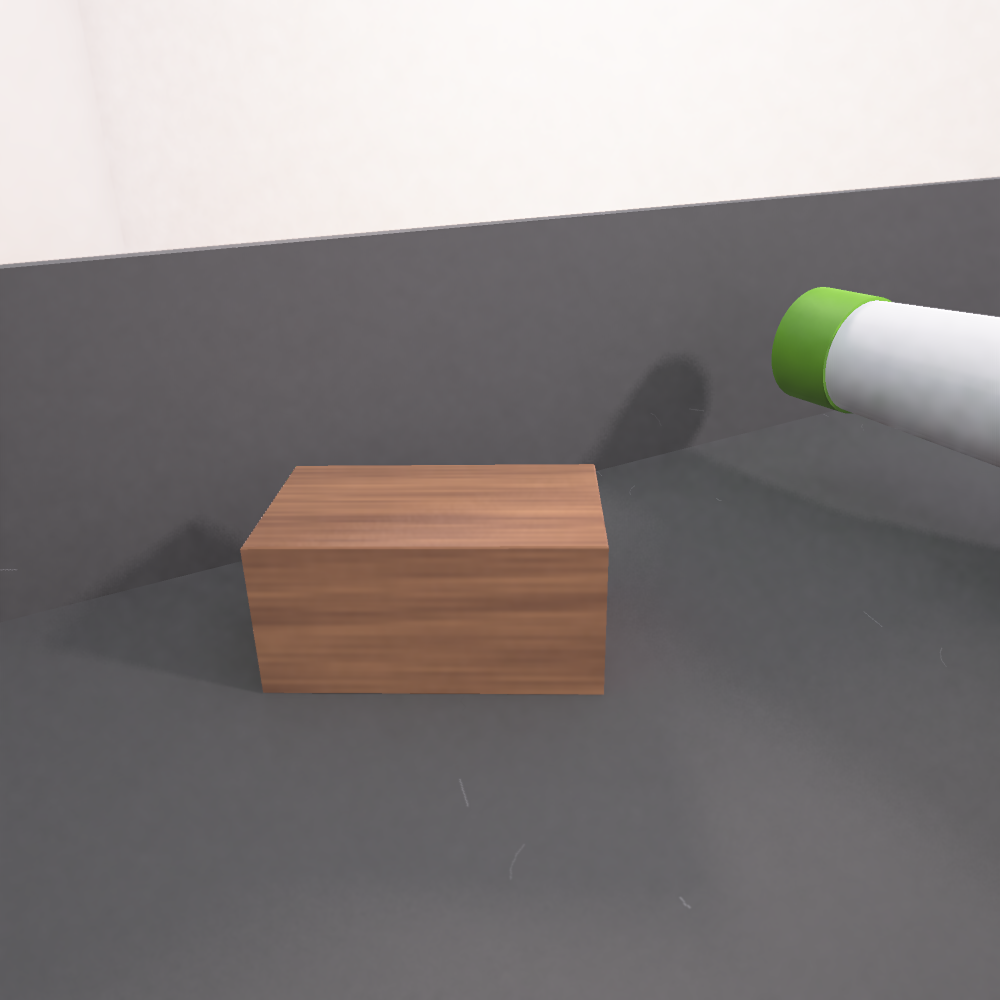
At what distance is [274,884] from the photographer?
0.120 m

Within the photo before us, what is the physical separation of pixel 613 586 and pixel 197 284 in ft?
0.361

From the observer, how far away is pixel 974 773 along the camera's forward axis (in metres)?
0.137

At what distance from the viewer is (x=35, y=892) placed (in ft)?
0.392

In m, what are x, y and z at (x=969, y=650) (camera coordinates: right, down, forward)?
(0.091, 0.029, 0.167)

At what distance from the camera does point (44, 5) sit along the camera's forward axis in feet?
10.964

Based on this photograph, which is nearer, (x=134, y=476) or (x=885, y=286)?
(x=134, y=476)

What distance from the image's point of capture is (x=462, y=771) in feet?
0.458

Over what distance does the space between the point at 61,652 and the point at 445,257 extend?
4.75 inches

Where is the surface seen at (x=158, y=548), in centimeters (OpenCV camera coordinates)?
(-7.7, 1.1, 19.6)

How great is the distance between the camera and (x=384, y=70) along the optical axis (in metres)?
2.963

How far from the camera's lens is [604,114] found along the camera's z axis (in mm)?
2681

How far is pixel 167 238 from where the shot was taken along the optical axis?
370.7cm

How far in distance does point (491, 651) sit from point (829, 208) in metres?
0.191

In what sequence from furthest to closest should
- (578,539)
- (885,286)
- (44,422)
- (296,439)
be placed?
(885,286)
(296,439)
(44,422)
(578,539)

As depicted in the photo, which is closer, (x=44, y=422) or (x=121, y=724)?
(x=121, y=724)

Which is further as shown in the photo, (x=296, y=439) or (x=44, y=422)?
(x=296, y=439)

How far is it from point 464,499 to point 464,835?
0.061 metres

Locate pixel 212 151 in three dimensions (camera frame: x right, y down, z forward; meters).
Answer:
(-1.136, -1.377, 3.426)

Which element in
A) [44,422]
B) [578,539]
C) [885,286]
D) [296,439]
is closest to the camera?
[578,539]

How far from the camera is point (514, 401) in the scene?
232 mm

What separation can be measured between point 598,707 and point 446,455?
9.3 cm

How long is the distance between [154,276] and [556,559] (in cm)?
10.2
